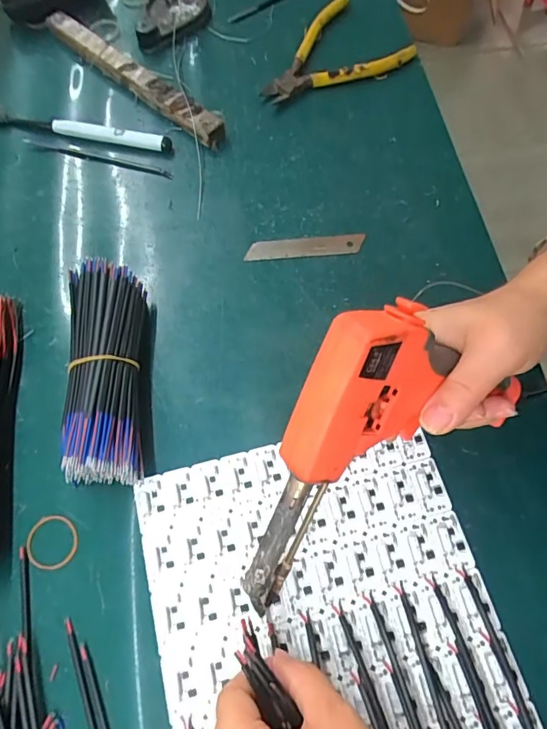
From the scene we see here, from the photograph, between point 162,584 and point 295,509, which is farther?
point 162,584

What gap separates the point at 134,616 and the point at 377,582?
0.150 meters

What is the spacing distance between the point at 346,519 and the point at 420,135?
34.1 cm

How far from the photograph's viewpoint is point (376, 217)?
39.4cm

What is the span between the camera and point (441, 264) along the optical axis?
0.380m

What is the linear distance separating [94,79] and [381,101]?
0.269m

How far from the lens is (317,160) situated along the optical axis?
1.351 feet

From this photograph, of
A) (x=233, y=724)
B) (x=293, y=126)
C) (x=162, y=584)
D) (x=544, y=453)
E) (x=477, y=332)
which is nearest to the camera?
(x=233, y=724)

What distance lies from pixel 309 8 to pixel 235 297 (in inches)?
13.11

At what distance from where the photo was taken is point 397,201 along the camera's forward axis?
15.86 inches

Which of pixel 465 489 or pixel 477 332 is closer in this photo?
pixel 477 332

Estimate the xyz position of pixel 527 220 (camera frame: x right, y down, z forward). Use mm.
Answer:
(772, -439, 1481)

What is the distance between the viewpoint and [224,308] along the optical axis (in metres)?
0.368

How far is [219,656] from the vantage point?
0.279 m

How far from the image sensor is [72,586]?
0.296 metres

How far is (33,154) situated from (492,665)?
50.9cm

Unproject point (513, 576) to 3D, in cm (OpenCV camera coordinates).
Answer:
(14.7, 12.9, 29.7)

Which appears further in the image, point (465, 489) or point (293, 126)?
point (293, 126)

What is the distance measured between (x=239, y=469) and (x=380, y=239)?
0.707 ft

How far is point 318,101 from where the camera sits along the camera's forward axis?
1.418ft

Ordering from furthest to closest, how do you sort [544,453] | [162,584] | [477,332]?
1. [544,453]
2. [162,584]
3. [477,332]

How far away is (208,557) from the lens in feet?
0.981

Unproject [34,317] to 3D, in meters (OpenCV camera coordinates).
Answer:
(-0.185, -0.037, 0.363)
